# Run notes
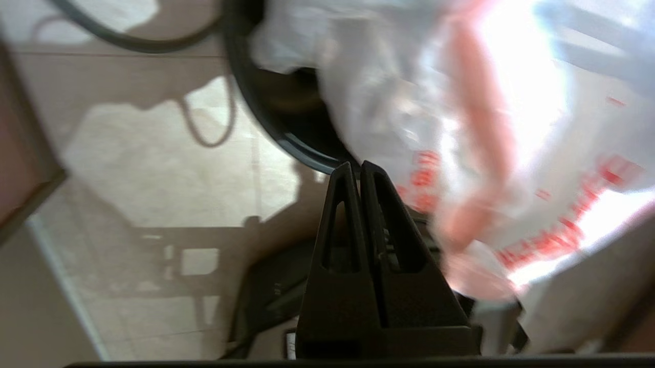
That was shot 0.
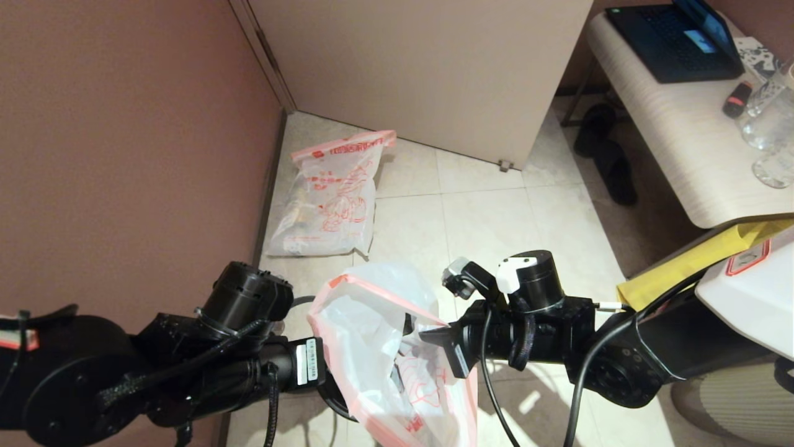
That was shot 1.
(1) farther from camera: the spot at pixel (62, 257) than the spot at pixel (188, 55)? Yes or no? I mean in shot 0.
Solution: yes
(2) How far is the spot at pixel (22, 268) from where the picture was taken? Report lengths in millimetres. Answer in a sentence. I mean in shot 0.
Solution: The spot at pixel (22, 268) sits about 559 mm away.
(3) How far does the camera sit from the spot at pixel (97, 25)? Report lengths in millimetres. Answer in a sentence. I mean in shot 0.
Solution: The depth is 439 mm.
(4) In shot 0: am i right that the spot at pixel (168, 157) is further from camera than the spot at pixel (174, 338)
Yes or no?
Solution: no
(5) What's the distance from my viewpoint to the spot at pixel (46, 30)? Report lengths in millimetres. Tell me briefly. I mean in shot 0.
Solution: Around 426 mm.
